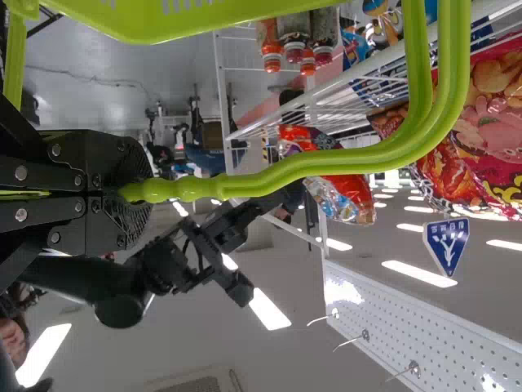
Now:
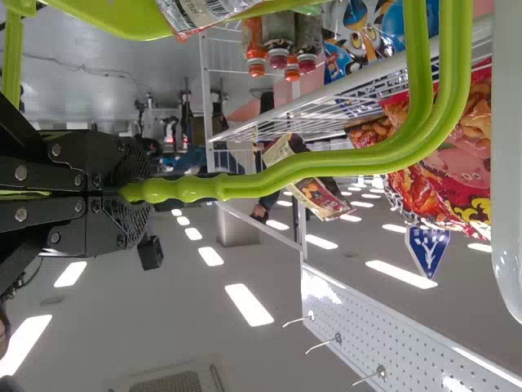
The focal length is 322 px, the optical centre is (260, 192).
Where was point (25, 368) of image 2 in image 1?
[47, 377]
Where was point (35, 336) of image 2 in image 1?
[55, 344]
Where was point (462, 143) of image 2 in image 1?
[506, 115]
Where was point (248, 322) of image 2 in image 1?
[265, 325]
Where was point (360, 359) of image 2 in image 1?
[391, 356]
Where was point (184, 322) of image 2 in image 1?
[201, 328]
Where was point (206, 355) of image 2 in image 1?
[225, 360]
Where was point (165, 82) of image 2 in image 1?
[174, 89]
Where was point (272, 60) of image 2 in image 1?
[288, 54]
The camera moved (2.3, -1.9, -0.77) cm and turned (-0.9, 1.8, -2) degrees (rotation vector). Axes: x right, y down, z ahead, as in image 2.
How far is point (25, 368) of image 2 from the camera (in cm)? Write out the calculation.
Same point in image 1: (47, 377)
Lens distortion: small
With the camera's turn undone = (47, 377) rotated by (0.9, -1.8, 2) degrees = (28, 366)
Parallax in x = 28 - 25 = 3 px, too small to triangulate
Depth ≈ 276.2 cm
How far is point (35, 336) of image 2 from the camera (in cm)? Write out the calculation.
Same point in image 1: (55, 344)
Lens distortion: small
With the camera's turn undone = (55, 344) rotated by (0.9, -1.8, 2) degrees = (37, 333)
Parallax in y = 333 - 336 = -3 px, too small to triangulate
Depth ≈ 313.5 cm
